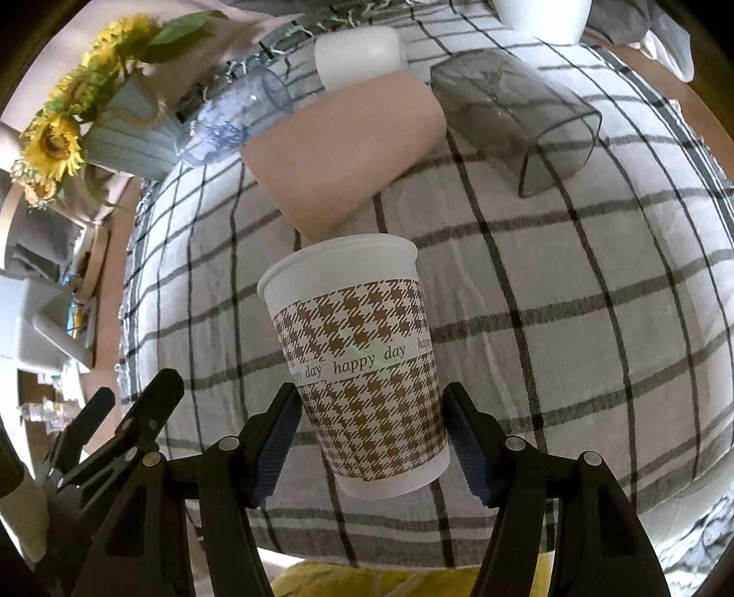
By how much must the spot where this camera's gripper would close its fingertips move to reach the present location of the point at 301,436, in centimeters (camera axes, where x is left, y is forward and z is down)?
(4.3, 2.5, 3.6)

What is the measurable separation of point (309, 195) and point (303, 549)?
0.217 meters

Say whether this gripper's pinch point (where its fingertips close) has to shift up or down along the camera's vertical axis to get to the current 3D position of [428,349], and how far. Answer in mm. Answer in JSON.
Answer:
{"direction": "up", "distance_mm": 24}

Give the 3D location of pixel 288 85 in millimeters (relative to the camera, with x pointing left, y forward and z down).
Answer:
(96, 241, -270)

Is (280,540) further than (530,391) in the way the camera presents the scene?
Yes

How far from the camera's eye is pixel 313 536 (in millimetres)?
139

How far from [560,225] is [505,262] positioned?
0.141ft

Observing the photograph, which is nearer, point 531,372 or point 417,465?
point 417,465

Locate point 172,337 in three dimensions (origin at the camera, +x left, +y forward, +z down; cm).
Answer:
(18.2, 21.3, 2.0)

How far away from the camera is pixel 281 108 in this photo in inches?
8.00

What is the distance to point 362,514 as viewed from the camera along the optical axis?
0.133 metres

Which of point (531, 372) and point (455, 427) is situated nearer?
point (455, 427)

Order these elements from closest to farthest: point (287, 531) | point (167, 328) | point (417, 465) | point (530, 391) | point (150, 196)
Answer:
point (417, 465), point (530, 391), point (287, 531), point (167, 328), point (150, 196)

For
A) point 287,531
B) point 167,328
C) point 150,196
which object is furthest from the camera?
point 150,196

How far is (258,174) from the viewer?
11.3 centimetres

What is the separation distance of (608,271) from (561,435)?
3.59 inches

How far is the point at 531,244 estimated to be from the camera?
0.432 feet

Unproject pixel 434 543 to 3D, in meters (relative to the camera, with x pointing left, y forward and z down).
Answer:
(-0.035, 0.116, 0.126)

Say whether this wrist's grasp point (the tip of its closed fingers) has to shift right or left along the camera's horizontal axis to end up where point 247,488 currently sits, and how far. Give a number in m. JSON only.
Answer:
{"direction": "left", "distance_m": 0.034}

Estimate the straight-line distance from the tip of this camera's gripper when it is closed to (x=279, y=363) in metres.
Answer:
0.071

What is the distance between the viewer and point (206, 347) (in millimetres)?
194

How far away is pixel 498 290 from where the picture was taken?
0.134 m

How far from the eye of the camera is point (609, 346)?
10.7 cm

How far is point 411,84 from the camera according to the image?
0.373ft

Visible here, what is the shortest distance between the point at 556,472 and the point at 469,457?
1.16 inches

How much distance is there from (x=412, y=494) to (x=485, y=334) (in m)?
0.093

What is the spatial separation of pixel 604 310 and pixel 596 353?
0.92 inches
